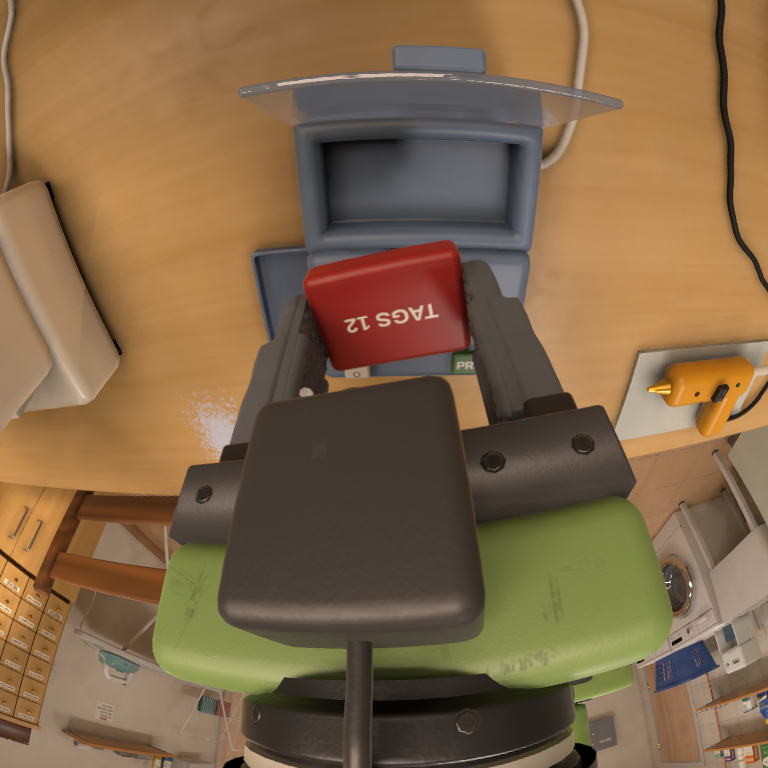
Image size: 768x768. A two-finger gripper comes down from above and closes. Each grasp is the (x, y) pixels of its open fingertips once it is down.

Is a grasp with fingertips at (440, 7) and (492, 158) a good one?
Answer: Yes

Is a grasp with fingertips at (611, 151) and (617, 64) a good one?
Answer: No

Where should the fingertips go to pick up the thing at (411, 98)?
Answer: [[430, 32], [430, 128]]

